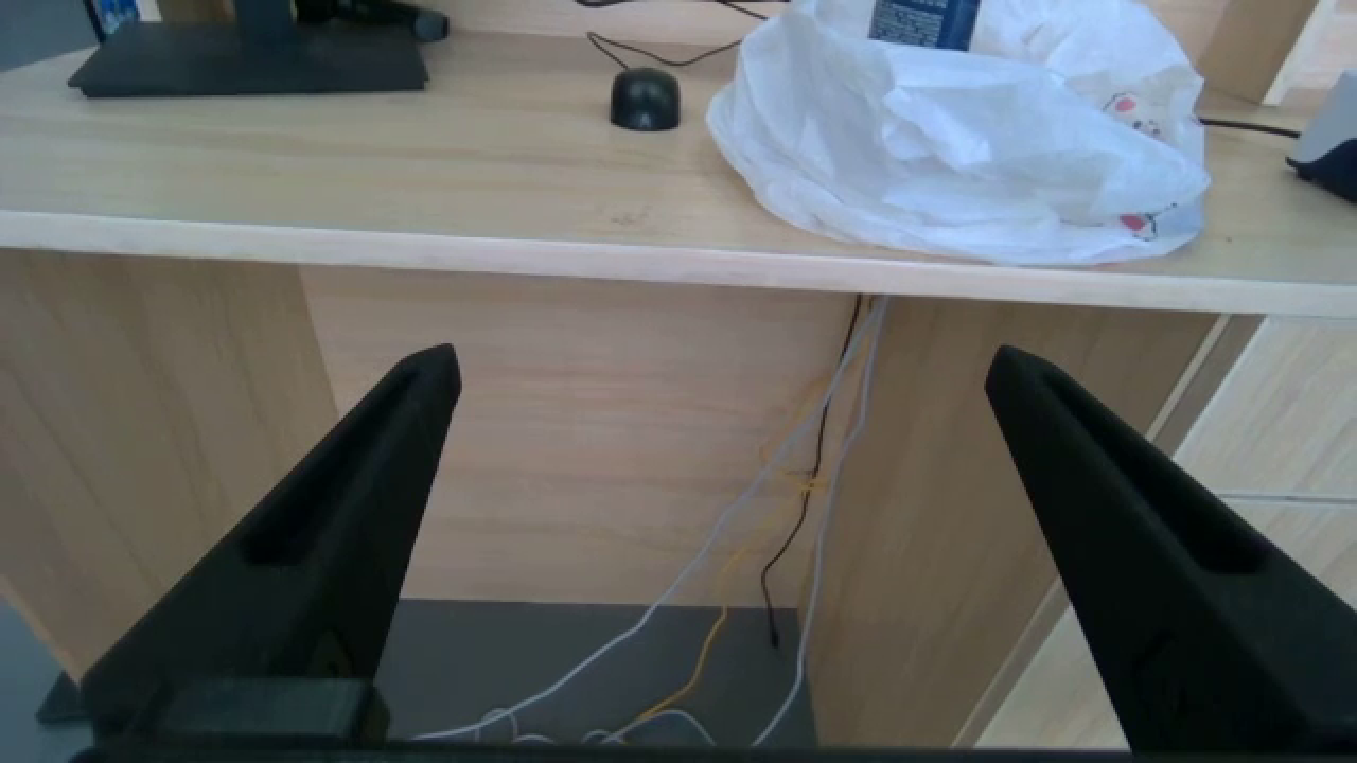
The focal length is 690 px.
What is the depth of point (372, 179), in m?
0.387
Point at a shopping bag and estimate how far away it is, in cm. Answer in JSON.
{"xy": [965, 138], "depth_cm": 26.4}
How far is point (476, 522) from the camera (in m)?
1.118
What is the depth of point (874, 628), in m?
0.852
